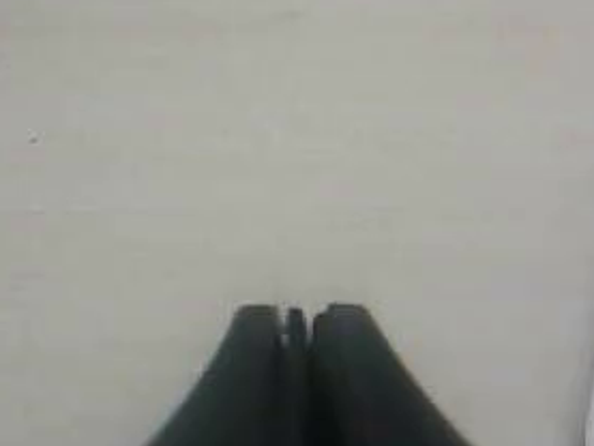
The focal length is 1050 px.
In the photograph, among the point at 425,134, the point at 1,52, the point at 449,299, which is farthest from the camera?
the point at 1,52

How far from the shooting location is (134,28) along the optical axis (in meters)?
0.559

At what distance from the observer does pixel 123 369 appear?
36.8 centimetres

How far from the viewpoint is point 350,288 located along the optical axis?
409mm

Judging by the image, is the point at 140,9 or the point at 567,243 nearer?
the point at 567,243

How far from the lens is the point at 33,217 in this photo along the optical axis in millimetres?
437

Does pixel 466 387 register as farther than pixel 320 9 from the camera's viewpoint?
No

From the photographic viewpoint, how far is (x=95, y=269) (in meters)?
0.410

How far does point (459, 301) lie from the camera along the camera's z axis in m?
0.391

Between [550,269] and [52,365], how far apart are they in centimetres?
18.6

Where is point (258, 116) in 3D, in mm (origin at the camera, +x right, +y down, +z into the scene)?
(-18, -50, 491)

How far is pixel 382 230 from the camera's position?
16.69 inches

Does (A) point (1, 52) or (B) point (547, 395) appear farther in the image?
(A) point (1, 52)

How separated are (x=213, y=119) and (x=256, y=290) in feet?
0.366

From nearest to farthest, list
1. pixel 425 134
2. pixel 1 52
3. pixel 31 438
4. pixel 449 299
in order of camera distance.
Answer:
pixel 31 438
pixel 449 299
pixel 425 134
pixel 1 52

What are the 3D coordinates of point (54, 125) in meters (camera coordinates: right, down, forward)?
(-0.112, -0.045, 0.488)

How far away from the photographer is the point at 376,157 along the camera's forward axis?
463 millimetres

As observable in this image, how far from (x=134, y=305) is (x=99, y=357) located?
0.088 feet

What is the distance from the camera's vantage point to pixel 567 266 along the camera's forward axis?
0.404m

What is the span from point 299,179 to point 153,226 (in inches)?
2.60

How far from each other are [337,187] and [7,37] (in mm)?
215

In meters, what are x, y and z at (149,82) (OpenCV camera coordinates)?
(-0.073, -0.069, 0.516)

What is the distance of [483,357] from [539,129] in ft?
0.490
